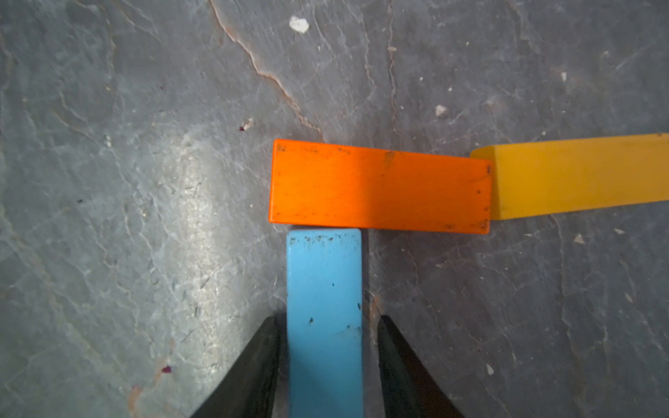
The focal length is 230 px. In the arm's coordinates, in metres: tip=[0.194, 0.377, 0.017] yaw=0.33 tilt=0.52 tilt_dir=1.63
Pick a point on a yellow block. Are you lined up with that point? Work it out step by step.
Yellow block: pixel (579, 177)
Going straight down, the gripper lands at: (330, 336)
Offset right in the image ≈ 0.109 m
Offset up in the image ≈ 0.061 m
Image right, in the arm's axes = (cos(yaw), sin(yaw)) = (cos(0.33), sin(0.33)) = (0.946, 0.324)
Image up, in the arm's axes = (-sin(yaw), cos(yaw)) = (-0.324, 0.946)
Move = offset right × image right + offset up × image up = 0.109 × (0.946, 0.324) + 0.061 × (-0.324, 0.946) = (0.083, 0.093) m
Goal = tip + move = (0.194, 0.377) + (0.083, 0.093) = (0.277, 0.470) m
Distance to move = √(0.083² + 0.093²) = 0.125 m
Lined up (within 0.02 m)? 0.125 ≥ 0.02, so no
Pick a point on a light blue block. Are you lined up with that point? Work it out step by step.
Light blue block: pixel (324, 275)
Going straight down, the gripper lands at: (330, 336)
Offset right in the image ≈ -0.003 m
Offset up in the image ≈ 0.024 m
Image right, in the arm's axes = (cos(yaw), sin(yaw)) = (cos(0.33), sin(0.33)) = (0.946, 0.324)
Image up, in the arm's axes = (-sin(yaw), cos(yaw)) = (-0.324, 0.946)
Move = offset right × image right + offset up × image up = -0.003 × (0.946, 0.324) + 0.024 × (-0.324, 0.946) = (-0.011, 0.022) m
Goal = tip + move = (0.194, 0.377) + (-0.011, 0.022) = (0.183, 0.399) m
Distance to move = √((-0.011)² + 0.022²) = 0.025 m
Lined up (within 0.02 m)? 0.025 ≥ 0.02, so no
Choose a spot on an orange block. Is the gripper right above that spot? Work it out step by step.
Orange block: pixel (380, 186)
Going straight down, the gripper lands at: (330, 336)
Offset right in the image ≈ 0.018 m
Offset up in the image ≈ 0.056 m
Image right, in the arm's axes = (cos(yaw), sin(yaw)) = (cos(0.33), sin(0.33)) = (0.946, 0.324)
Image up, in the arm's axes = (-sin(yaw), cos(yaw)) = (-0.324, 0.946)
Move = offset right × image right + offset up × image up = 0.018 × (0.946, 0.324) + 0.056 × (-0.324, 0.946) = (-0.001, 0.059) m
Goal = tip + move = (0.194, 0.377) + (-0.001, 0.059) = (0.193, 0.436) m
Distance to move = √((-0.001)² + 0.059²) = 0.059 m
Lined up (within 0.02 m)? 0.059 ≥ 0.02, so no
